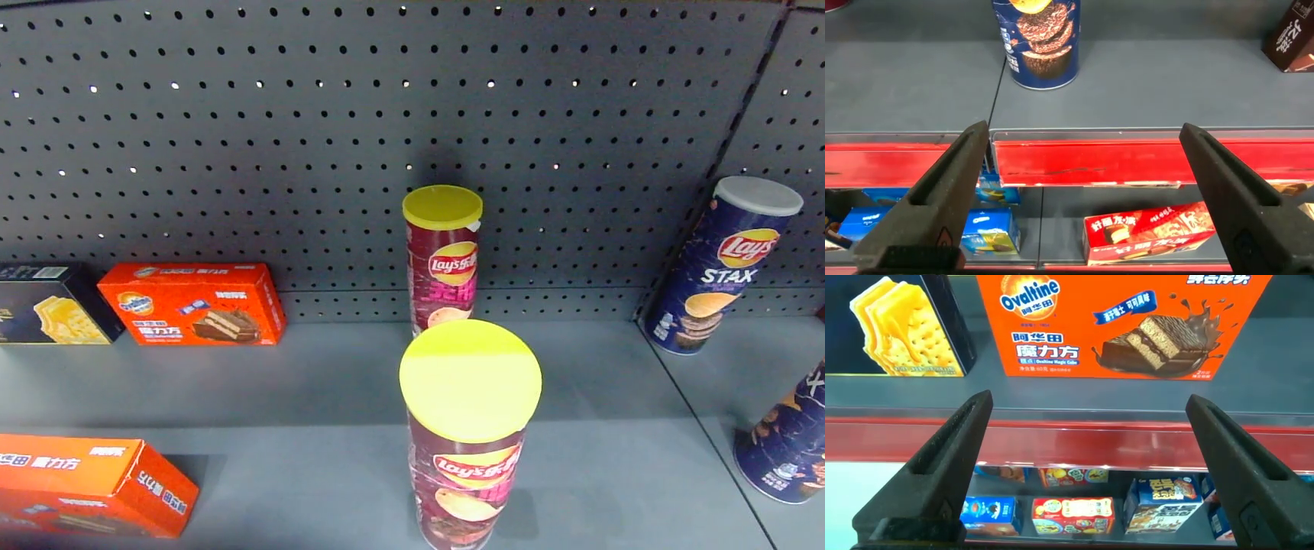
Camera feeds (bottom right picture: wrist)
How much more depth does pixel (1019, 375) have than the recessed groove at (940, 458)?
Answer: Around 6.3 inches.
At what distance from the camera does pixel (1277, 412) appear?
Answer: Around 8.3 inches.
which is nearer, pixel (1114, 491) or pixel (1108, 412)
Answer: Pixel (1108, 412).
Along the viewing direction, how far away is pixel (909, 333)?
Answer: Around 8.3 inches.
